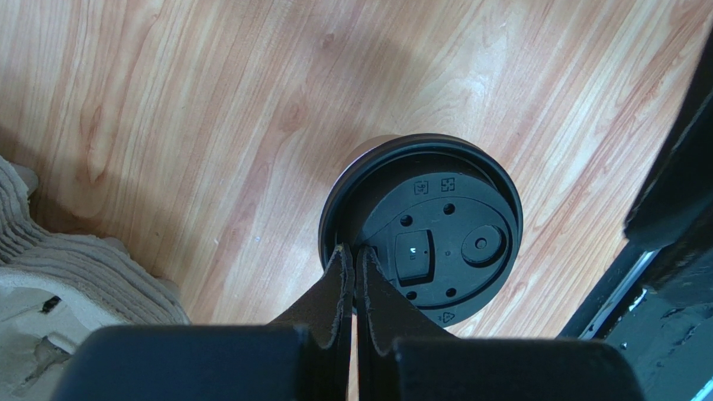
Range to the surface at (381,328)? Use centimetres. 7.3 centimetres
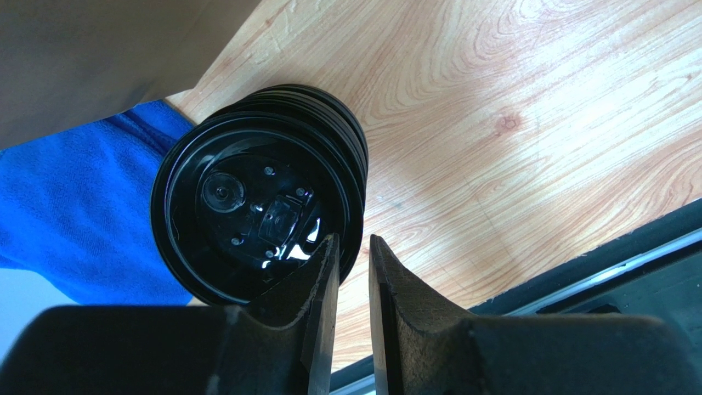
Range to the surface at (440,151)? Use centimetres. 23.5 centimetres
